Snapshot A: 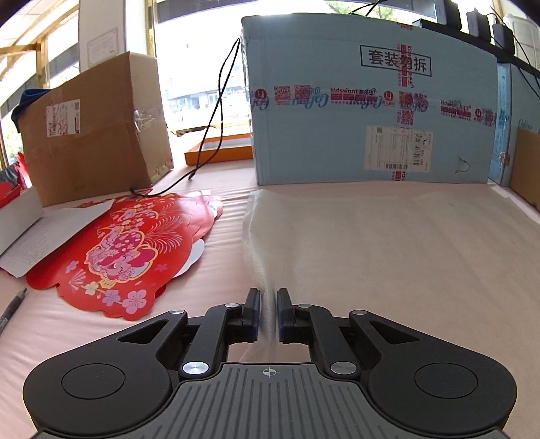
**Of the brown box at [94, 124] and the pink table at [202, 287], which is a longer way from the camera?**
the brown box

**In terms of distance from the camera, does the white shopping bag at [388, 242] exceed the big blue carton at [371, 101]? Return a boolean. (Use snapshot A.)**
false

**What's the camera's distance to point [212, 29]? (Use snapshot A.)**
about 2.012 metres

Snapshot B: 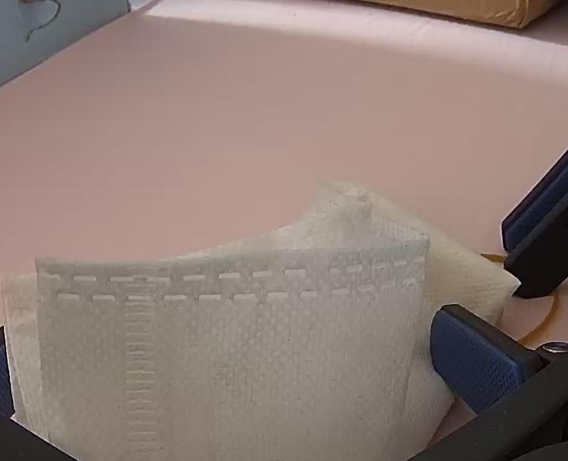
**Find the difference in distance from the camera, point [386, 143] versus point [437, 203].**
about 0.037 metres

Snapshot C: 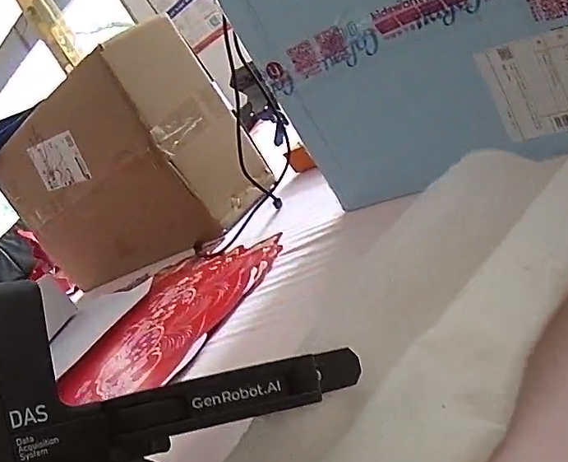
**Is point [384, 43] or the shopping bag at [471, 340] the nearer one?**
the shopping bag at [471, 340]

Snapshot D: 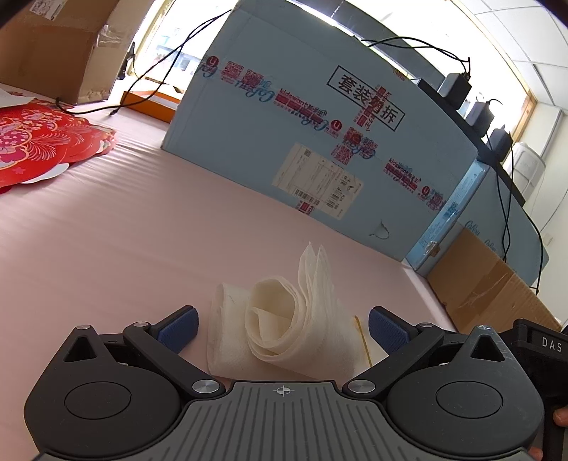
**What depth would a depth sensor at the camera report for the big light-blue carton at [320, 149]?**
about 0.371 metres

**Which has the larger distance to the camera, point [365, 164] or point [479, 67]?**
point [479, 67]

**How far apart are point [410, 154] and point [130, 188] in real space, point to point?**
about 0.402 metres

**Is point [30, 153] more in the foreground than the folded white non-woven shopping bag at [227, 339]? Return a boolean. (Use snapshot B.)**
false

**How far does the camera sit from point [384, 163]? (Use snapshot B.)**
about 0.239 metres

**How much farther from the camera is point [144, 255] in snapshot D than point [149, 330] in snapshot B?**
0.070 metres

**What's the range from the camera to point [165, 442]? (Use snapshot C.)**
about 0.227 metres

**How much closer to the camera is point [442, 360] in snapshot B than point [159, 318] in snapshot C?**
0.483 metres

